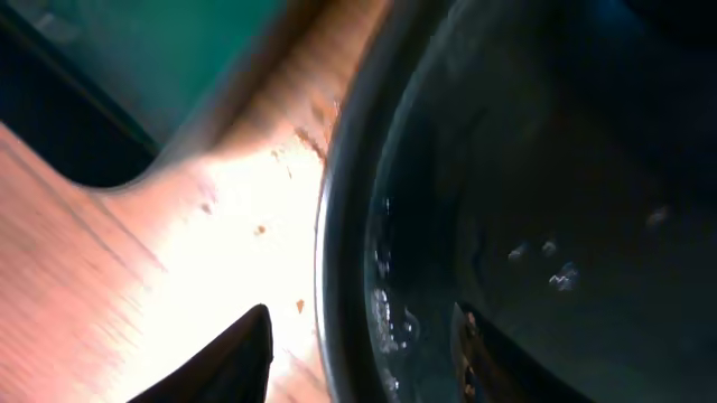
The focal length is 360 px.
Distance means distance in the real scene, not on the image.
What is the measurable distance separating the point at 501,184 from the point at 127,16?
0.155 m

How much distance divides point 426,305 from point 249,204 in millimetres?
80

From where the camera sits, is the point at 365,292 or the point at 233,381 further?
the point at 365,292

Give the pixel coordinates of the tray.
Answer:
[345, 190]

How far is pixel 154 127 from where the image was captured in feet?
0.475

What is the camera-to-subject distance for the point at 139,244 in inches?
6.06

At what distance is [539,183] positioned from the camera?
127 mm

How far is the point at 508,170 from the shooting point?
128mm

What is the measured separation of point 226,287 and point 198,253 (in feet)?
0.060

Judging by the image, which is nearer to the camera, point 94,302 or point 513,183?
point 513,183

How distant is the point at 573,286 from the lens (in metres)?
0.131

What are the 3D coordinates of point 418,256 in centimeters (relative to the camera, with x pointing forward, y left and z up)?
(13.6, -2.4, -2.1)

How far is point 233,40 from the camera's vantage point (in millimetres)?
135

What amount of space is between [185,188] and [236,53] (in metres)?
0.058

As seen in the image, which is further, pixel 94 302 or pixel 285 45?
pixel 94 302

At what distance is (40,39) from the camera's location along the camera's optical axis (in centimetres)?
14.4

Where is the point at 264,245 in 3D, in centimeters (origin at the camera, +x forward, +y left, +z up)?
(14.8, 3.7, -1.9)

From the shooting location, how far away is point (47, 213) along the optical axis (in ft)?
0.515
